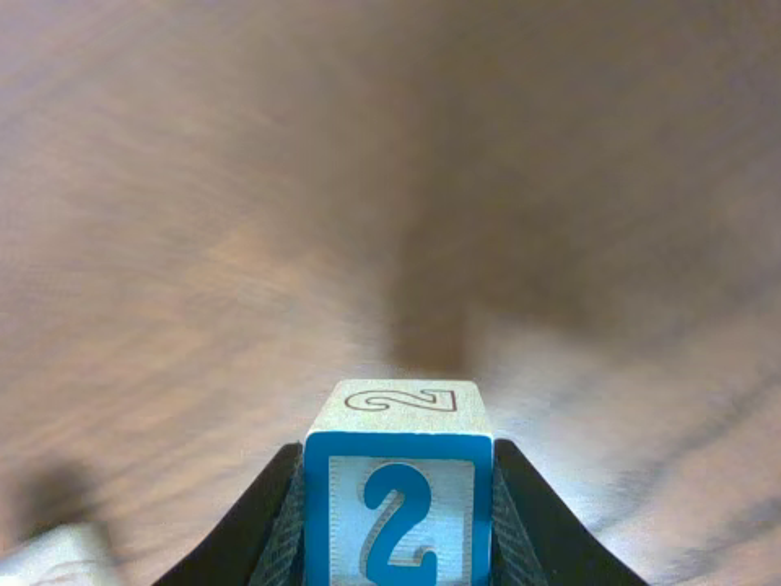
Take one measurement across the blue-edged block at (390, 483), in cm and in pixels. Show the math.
Actual size ≈ 2.8 cm
Edges: (306, 483), (490, 483)
Apparent size = 490 - 306 = 184 px
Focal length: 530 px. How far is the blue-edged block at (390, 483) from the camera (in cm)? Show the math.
Distance from the camera = focal length · actual size / apparent size = 530 · 2.8 / 184 = 8.1 cm
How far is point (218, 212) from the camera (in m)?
0.14
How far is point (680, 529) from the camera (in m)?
0.13
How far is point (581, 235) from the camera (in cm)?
12.5
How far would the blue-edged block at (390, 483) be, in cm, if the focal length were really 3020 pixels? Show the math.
Distance from the camera = focal length · actual size / apparent size = 3020 · 2.8 / 184 = 46.0 cm
